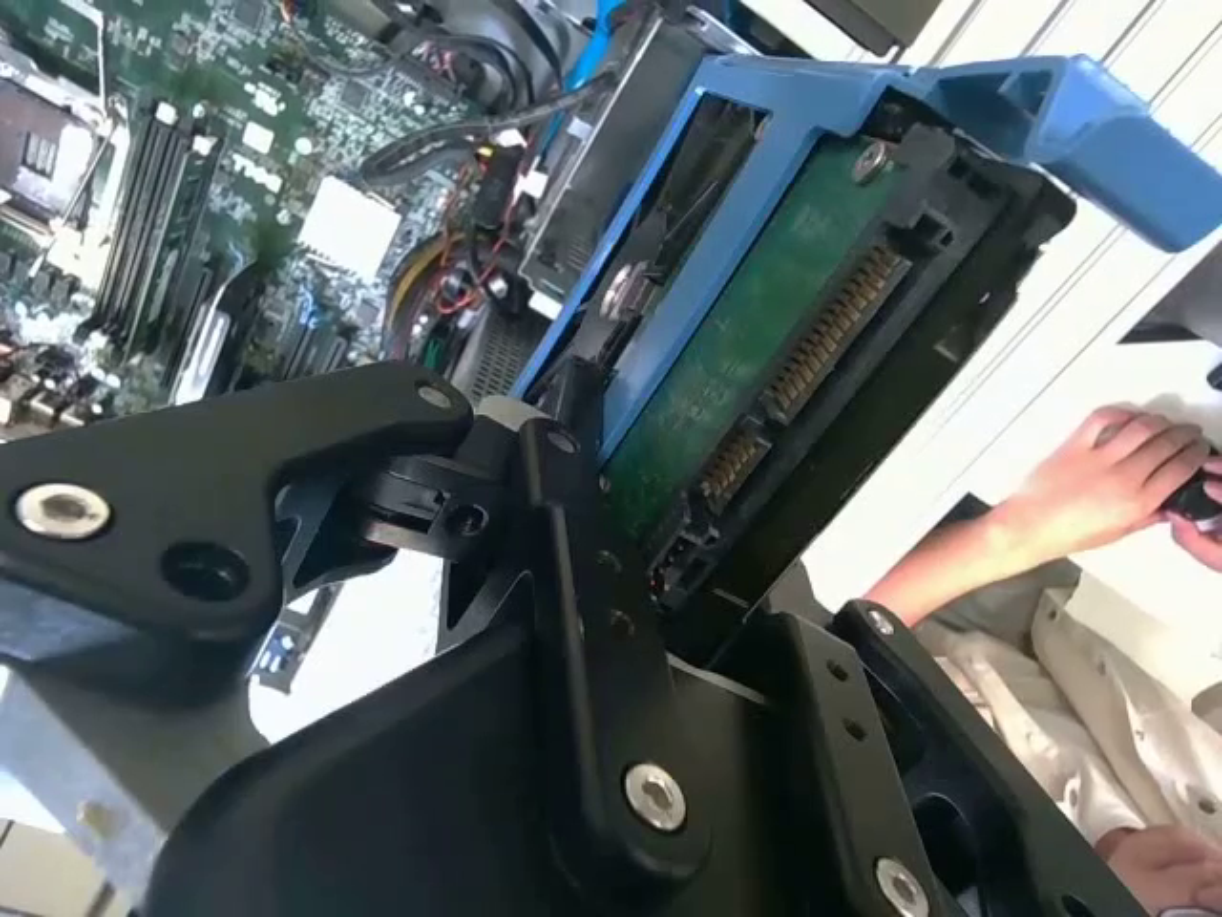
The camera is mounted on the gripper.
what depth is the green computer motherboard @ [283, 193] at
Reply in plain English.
I'd say 0.413m.
